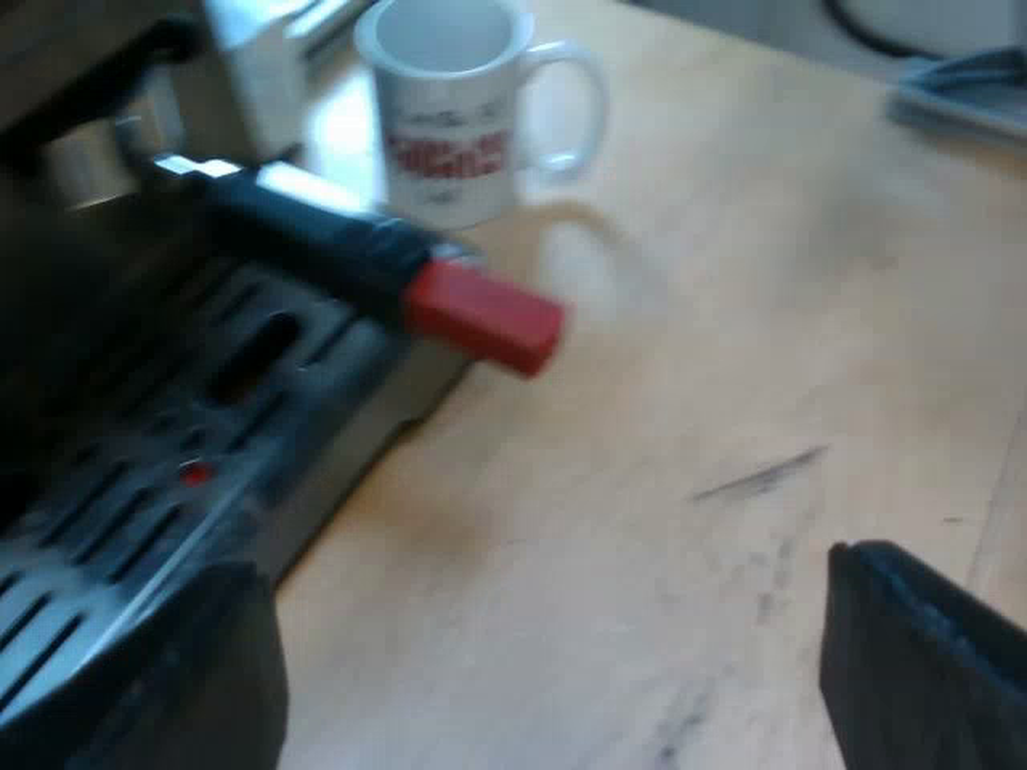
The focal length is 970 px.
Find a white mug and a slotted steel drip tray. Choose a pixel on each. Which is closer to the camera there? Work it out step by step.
White mug: at (451, 156), depth ≈ 49.2 cm
Slotted steel drip tray: at (227, 400), depth ≈ 39.3 cm
Compare the depths: 39.3 < 49.2
Closer: slotted steel drip tray
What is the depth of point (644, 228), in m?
0.533
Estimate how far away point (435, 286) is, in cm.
28.9
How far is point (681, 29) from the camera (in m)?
0.651
